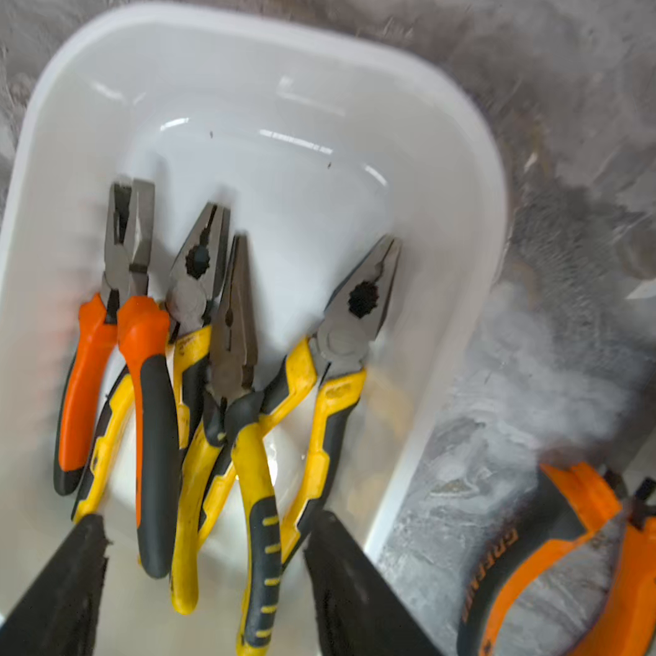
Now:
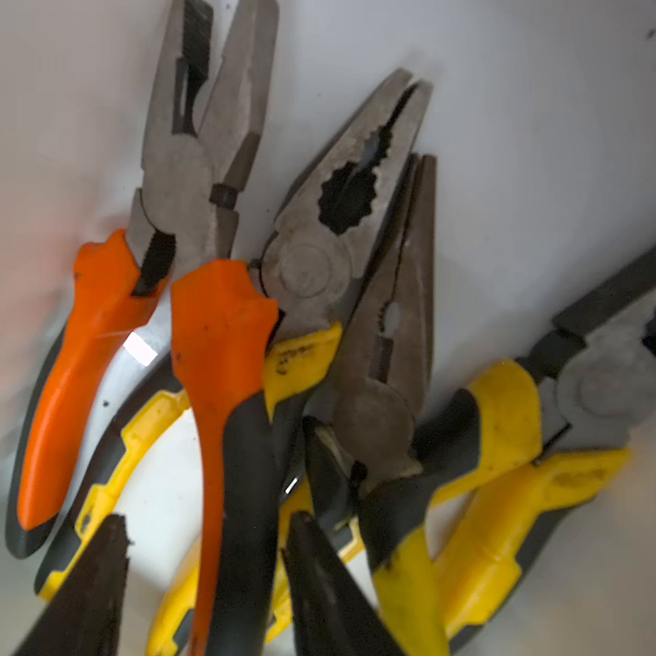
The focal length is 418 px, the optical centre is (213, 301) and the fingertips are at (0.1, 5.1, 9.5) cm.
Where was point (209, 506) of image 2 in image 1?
[138, 423]
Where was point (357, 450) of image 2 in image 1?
[221, 390]
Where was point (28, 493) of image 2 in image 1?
[63, 447]
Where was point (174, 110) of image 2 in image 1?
[114, 234]
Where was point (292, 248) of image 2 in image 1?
[177, 289]
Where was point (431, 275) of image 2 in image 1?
[248, 294]
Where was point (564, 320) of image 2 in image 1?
[326, 309]
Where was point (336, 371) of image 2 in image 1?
[211, 351]
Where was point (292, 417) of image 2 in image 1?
[193, 379]
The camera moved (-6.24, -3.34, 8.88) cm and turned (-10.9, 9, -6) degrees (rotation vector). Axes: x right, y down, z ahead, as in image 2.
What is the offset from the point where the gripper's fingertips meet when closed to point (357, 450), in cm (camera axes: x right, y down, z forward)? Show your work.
Match in image 1: (221, 390)
Lens distortion: small
With the camera's turn undone = (221, 390) rotated by (10.9, -9, 6) degrees = (150, 307)
Parallax in x = 150 - 357 = -207 px
Pixels from centre = 150 - 213 = -63 px
Depth = (focal length · move right - pixels from centre · move ahead) / parallax = (418 · (-6.24) - (-63) · 8.88) / (-207) = (-2608.32 - (-559.44)) / (-207) = -2048.88 / (-207) = 9.9 cm
Right of the camera ≈ 3.4 cm
Down from the camera ≈ 3.3 cm
Offset = (right, down, depth) - fingertips = (3.4, 3.3, 9.9) - (0.1, 5.1, 9.5) = (3.3, -1.8, 0.4) cm
Between the fingers? maybe
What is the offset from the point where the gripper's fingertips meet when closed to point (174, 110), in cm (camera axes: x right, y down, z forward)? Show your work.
Match in image 1: (114, 234)
Lens distortion: small
With the camera's turn undone = (114, 234) rotated by (10.9, -9, 6) degrees = (47, 128)
Parallax in x = 47 - 174 = -127 px
Pixels from centre = 47 - 213 = -166 px
Depth = (focal length · move right - pixels from centre · move ahead) / parallax = (418 · (-6.24) - (-166) · 8.88) / (-127) = (-2608.32 - (-1474.08)) / (-127) = -1134.24 / (-127) = 8.9 cm
Right of the camera ≈ -0.8 cm
Down from the camera ≈ -3.8 cm
Offset = (right, down, depth) - fingertips = (-0.8, -3.8, 8.9) - (0.1, 5.1, 9.5) = (-0.9, -8.9, -0.6) cm
Between the fingers? no
